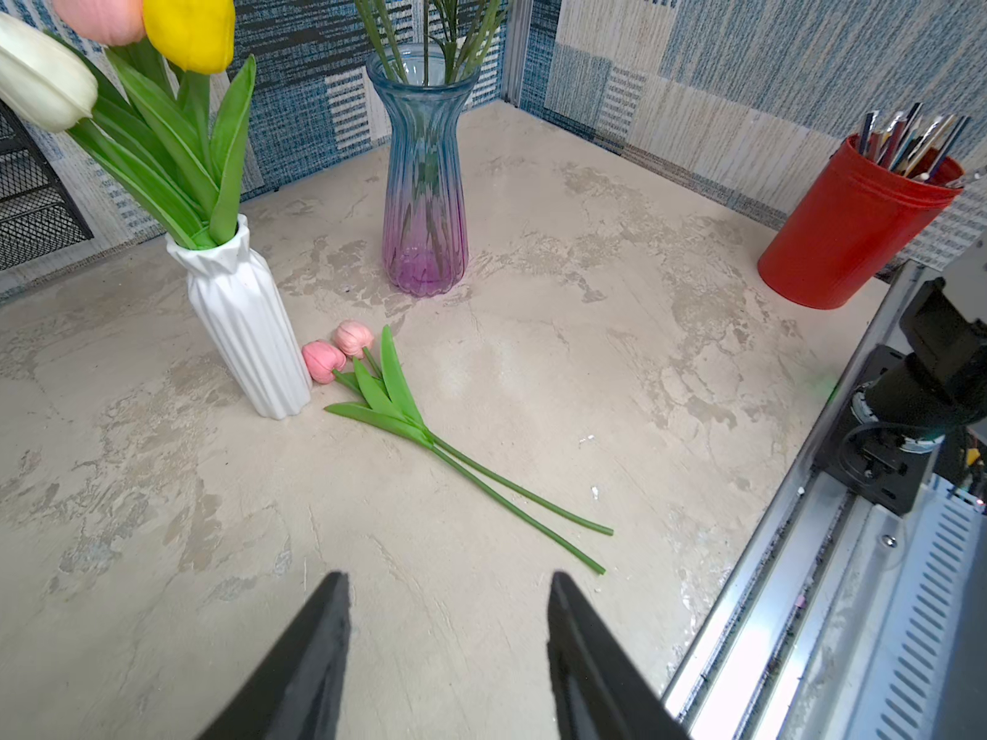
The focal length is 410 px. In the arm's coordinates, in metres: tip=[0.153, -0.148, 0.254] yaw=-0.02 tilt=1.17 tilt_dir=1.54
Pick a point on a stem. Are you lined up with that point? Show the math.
Stem: pixel (440, 443)
Where the gripper would land, going straight down: (449, 687)
Offset right in the image ~ -0.007 m
Offset up in the image ~ 0.171 m
Image right, in the arm's axes = (cos(yaw), sin(yaw)) = (cos(-0.02), sin(-0.02)) = (1.000, -0.020)
Image up, in the arm's axes = (-sin(yaw), cos(yaw)) = (0.020, 1.000)
Move = offset right * image right + offset up * image up = -0.007 * (1.000, -0.020) + 0.171 * (0.020, 1.000) = (-0.004, 0.171) m
New position = tip + move = (0.153, -0.148) + (-0.004, 0.171) = (0.149, 0.023) m
Distance to move = sqrt((-0.004)**2 + 0.171**2) = 0.171 m
Lined up (within 0.02 m)? 0.171 >= 0.02, so no
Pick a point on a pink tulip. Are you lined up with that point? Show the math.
Pink tulip: pixel (115, 26)
Where the gripper would land, going straight down: (449, 687)
Offset right in the image ~ -0.137 m
Offset up in the image ~ 0.183 m
Image right, in the arm's axes = (cos(yaw), sin(yaw)) = (cos(-0.02), sin(-0.02)) = (1.000, -0.020)
Image up, in the arm's axes = (-sin(yaw), cos(yaw)) = (0.020, 1.000)
Move = offset right * image right + offset up * image up = -0.137 * (1.000, -0.020) + 0.183 * (0.020, 1.000) = (-0.133, 0.186) m
New position = tip + move = (0.153, -0.148) + (-0.133, 0.186) = (0.020, 0.038) m
Distance to move = sqrt((-0.133)**2 + 0.186**2) = 0.229 m
Lined up (within 0.02 m)? 0.229 >= 0.02, so no
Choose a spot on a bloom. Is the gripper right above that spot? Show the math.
Bloom: pixel (33, 73)
Where the gripper would land, going straight down: (449, 687)
Offset right in the image ~ -0.162 m
Offset up in the image ~ 0.162 m
Image right, in the arm's axes = (cos(yaw), sin(yaw)) = (cos(-0.02), sin(-0.02)) = (1.000, -0.020)
Image up, in the arm's axes = (-sin(yaw), cos(yaw)) = (0.020, 1.000)
Move = offset right * image right + offset up * image up = -0.162 * (1.000, -0.020) + 0.162 * (0.020, 1.000) = (-0.159, 0.165) m
New position = tip + move = (0.153, -0.148) + (-0.159, 0.165) = (-0.006, 0.017) m
Distance to move = sqrt((-0.159)**2 + 0.165**2) = 0.229 m
Lined up (within 0.02 m)? 0.229 >= 0.02, so no
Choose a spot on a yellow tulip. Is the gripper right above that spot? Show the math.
Yellow tulip: pixel (189, 26)
Where the gripper would land, going straight down: (449, 687)
Offset right in the image ~ -0.104 m
Offset up in the image ~ 0.178 m
Image right, in the arm's axes = (cos(yaw), sin(yaw)) = (cos(-0.02), sin(-0.02)) = (1.000, -0.020)
Image up, in the arm's axes = (-sin(yaw), cos(yaw)) = (0.020, 1.000)
Move = offset right * image right + offset up * image up = -0.104 * (1.000, -0.020) + 0.178 * (0.020, 1.000) = (-0.100, 0.180) m
New position = tip + move = (0.153, -0.148) + (-0.100, 0.180) = (0.053, 0.032) m
Distance to move = sqrt((-0.100)**2 + 0.180**2) = 0.206 m
Lined up (within 0.02 m)? 0.206 >= 0.02, so no
